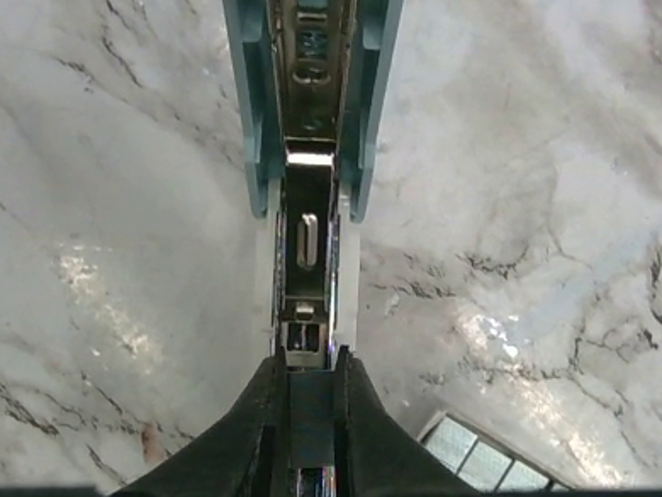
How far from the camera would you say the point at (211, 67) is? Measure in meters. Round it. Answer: ~0.20 meters.
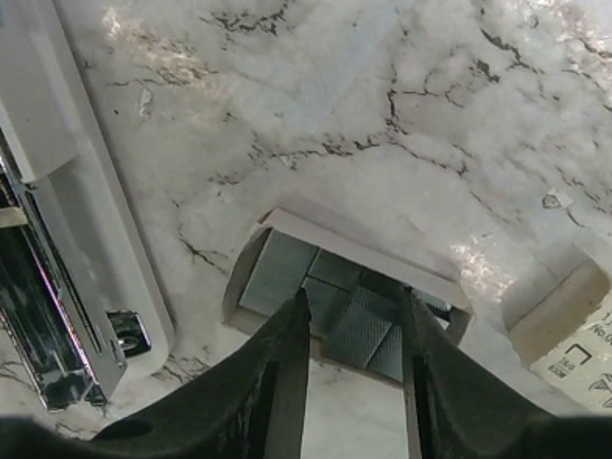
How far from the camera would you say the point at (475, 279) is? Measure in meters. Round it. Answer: ~0.16 meters.
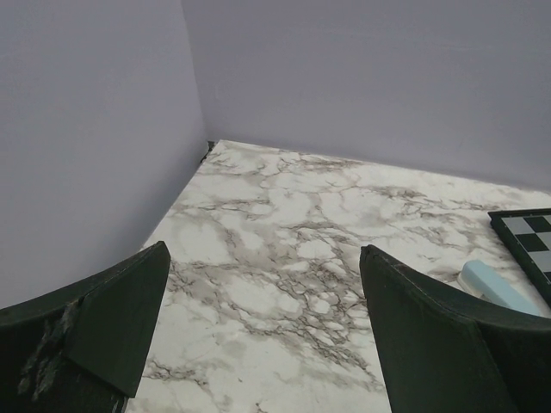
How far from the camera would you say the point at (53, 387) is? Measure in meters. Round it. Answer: ~0.07 meters.
